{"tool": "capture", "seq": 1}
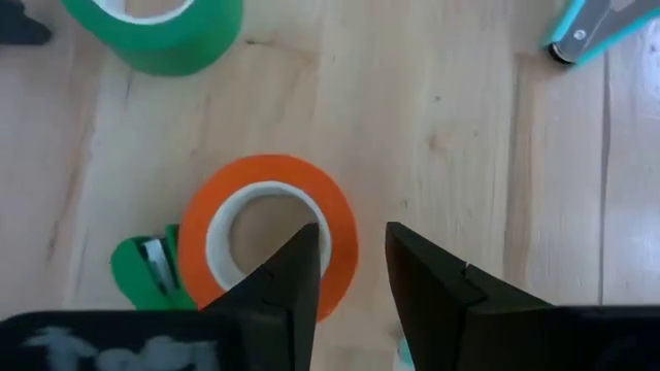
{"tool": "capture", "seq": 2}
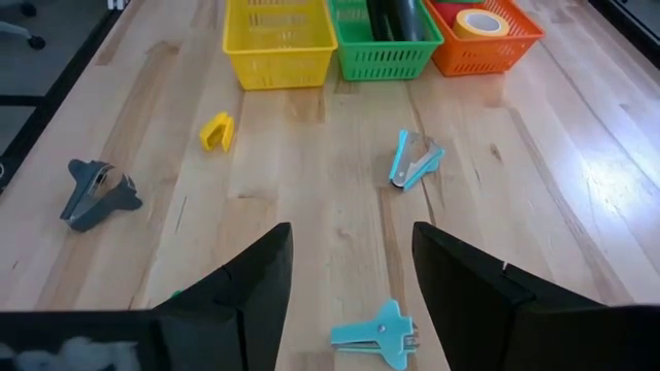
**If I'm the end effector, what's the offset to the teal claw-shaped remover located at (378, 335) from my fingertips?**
1.9 cm right / 9.7 cm down / 5.8 cm forward.

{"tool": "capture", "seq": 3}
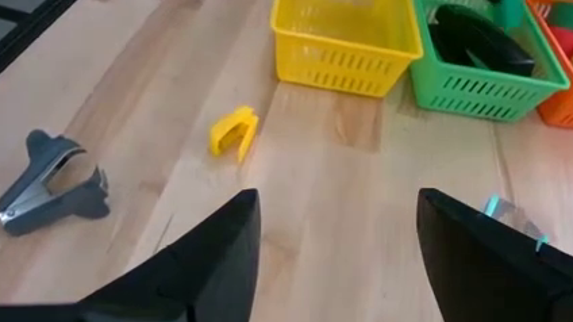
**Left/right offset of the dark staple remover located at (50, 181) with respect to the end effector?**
15.9 cm left.

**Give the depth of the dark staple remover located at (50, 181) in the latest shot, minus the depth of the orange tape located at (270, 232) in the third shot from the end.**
12.0 cm.

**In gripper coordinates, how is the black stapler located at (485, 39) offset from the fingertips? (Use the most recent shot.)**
14.1 cm right / 0.2 cm up / 28.5 cm forward.

